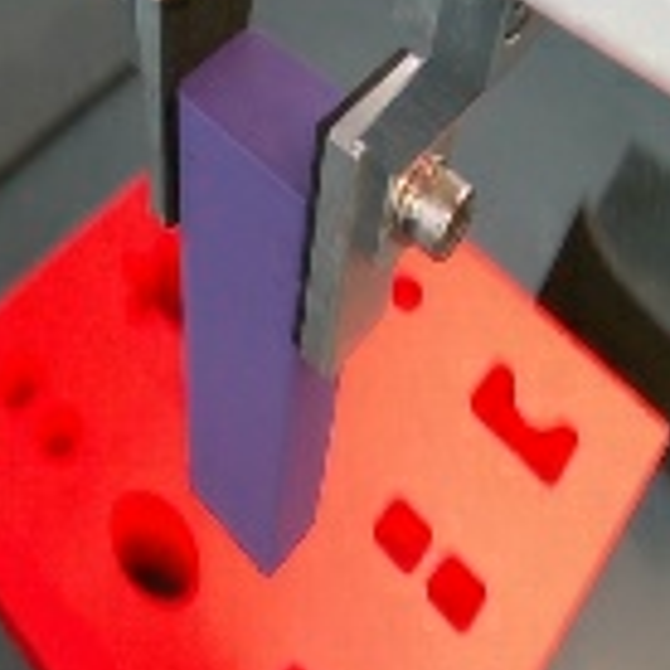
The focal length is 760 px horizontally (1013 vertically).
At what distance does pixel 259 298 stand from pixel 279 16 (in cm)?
37.5

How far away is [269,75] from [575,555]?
209 mm

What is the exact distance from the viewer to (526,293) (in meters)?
0.426

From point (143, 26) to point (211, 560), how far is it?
16.8 cm

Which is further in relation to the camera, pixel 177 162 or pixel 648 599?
pixel 648 599

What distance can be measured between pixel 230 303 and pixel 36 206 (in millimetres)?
273

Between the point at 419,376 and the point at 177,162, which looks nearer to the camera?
the point at 177,162

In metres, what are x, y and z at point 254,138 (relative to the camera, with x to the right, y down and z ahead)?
(-0.015, -0.027, 0.140)

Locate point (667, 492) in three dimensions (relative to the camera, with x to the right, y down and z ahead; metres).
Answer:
(0.155, 0.057, 0.383)

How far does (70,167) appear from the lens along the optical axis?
1.348 feet

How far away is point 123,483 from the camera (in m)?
0.278

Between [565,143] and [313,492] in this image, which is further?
[565,143]

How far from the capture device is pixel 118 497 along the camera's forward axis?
27.5 centimetres

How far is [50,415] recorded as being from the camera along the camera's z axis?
11.30 inches

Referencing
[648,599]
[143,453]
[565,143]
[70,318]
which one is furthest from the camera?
[565,143]

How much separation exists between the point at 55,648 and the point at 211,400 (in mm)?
108

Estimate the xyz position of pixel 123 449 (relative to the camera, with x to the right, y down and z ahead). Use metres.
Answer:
(-0.082, 0.033, 0.285)

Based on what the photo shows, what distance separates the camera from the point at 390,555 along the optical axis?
0.314 meters

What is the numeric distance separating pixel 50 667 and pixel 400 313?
18.1cm

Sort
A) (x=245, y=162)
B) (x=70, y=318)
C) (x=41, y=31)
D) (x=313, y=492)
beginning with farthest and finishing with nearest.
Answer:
(x=41, y=31) > (x=70, y=318) > (x=313, y=492) > (x=245, y=162)

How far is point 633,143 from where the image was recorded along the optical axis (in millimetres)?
441

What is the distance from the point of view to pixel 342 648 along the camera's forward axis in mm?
266

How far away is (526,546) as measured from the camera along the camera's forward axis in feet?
0.978
